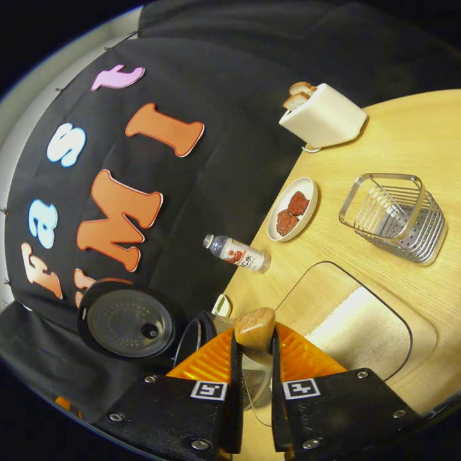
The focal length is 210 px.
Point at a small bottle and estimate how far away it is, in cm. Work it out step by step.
Location: (226, 248)
Edges: (204, 239), (268, 267)
Span in pixels = √((268 - 204)² + (267 - 239)²) = 70 px
Real span ≈ 19.0 cm
Distance from the camera = focal length × real span / span in pixels = 210 × 19.0 / 70 = 57.0 cm
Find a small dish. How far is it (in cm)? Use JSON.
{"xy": [303, 186], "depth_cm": 55.4}
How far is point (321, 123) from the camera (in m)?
0.390
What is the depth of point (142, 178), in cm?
64.1
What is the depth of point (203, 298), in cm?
83.9
